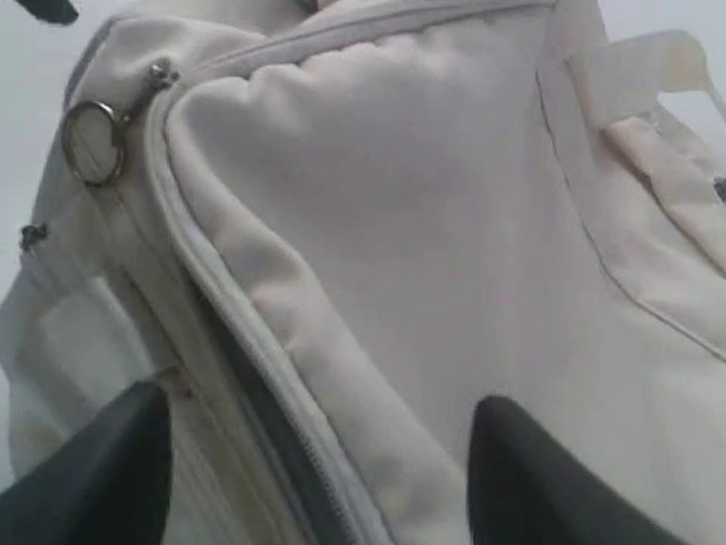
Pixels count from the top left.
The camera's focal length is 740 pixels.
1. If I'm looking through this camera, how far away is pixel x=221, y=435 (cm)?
21.0 cm from the camera.
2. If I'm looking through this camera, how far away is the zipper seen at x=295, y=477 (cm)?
19.3 cm from the camera.
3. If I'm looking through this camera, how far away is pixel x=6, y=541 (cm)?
7.2 cm from the camera.
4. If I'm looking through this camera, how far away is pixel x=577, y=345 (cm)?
30.5 cm from the camera.
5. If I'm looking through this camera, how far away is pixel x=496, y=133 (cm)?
28.4 cm from the camera.
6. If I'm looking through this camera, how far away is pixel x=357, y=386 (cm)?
19.0 cm from the camera.
